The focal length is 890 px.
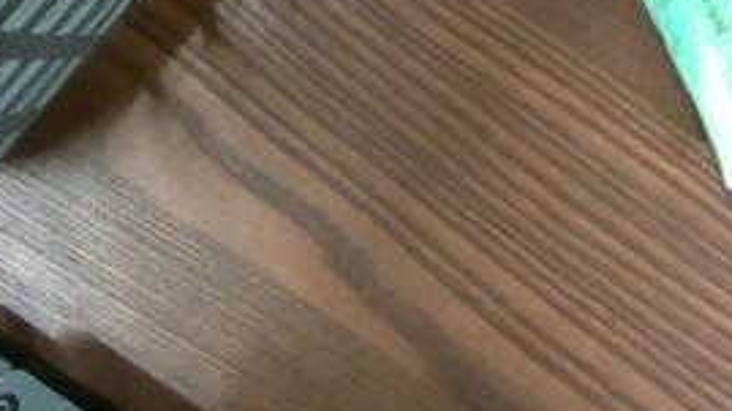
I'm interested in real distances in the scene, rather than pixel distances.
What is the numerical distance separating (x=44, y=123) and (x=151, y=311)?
93mm

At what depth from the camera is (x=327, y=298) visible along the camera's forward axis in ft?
1.257

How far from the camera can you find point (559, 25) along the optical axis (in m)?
0.366

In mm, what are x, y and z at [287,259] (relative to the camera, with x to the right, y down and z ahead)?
(-33, 22, 382)

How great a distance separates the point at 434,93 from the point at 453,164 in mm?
31

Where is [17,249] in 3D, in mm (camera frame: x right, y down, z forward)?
(-149, 18, 389)

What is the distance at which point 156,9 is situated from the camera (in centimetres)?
37.5

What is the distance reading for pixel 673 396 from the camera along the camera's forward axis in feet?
1.242

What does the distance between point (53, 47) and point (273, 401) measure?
181mm

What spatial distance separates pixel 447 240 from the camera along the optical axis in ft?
1.239

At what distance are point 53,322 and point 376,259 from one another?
0.142 m

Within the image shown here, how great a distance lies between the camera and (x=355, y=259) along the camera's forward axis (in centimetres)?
38.1

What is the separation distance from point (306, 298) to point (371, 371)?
1.64 inches

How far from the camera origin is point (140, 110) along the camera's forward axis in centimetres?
38.0

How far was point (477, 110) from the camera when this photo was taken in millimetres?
371

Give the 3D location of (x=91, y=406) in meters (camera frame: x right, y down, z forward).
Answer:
(-0.111, 0.080, 0.372)

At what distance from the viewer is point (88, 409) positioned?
370 mm

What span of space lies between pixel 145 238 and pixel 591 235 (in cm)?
19.0
